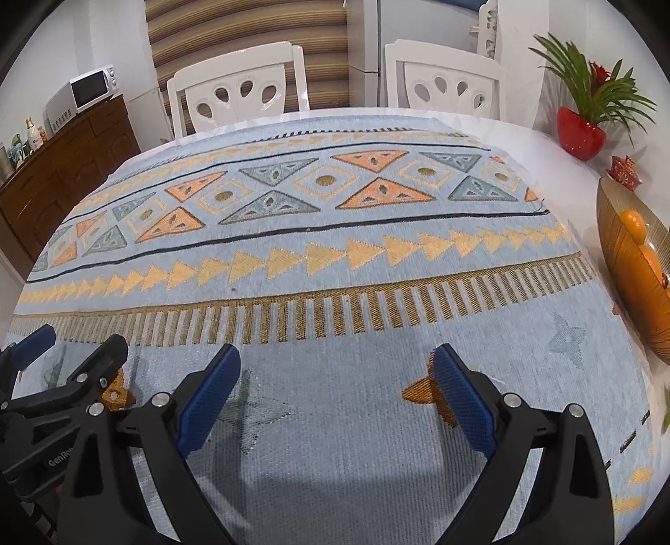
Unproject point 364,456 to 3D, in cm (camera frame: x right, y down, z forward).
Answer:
(1.3, 8.2, 9.7)

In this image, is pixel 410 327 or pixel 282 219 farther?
pixel 282 219

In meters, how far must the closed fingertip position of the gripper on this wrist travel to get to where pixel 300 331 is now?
0.024

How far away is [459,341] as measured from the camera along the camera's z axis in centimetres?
13.0

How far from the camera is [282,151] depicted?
0.275 metres

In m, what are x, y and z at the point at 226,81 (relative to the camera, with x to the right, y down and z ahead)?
(-0.278, -0.498, 0.476)

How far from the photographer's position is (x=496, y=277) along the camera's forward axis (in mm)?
155

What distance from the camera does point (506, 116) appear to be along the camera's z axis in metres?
0.564

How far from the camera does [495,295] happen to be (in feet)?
0.480

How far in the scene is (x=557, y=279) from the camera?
5.84 inches

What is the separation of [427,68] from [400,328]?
26.12 inches

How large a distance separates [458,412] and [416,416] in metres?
0.032

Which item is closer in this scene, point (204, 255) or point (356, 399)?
point (356, 399)

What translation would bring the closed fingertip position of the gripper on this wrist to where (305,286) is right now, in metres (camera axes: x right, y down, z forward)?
(-0.019, -0.031, 0.030)

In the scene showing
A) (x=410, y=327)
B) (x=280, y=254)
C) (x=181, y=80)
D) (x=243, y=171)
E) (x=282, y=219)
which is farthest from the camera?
(x=181, y=80)

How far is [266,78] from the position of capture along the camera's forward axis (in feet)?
1.623

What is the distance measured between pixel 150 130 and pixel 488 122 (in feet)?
6.716

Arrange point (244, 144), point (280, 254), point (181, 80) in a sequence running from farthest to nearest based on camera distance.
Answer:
point (181, 80), point (244, 144), point (280, 254)

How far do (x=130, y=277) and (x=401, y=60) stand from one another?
2.223 ft

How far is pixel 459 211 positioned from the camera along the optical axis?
0.649ft

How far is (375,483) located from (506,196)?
26.6 cm

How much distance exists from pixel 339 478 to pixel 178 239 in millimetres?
213

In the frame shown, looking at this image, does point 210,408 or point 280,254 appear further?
point 280,254

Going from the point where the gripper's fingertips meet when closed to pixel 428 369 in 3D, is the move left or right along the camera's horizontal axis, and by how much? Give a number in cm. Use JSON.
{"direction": "right", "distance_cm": 4.7}

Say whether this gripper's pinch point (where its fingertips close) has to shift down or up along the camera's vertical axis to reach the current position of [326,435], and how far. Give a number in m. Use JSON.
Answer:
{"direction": "down", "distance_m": 0.037}

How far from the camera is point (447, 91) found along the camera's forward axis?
0.498 metres

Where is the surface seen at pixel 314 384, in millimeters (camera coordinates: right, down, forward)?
(-10, 54, 121)
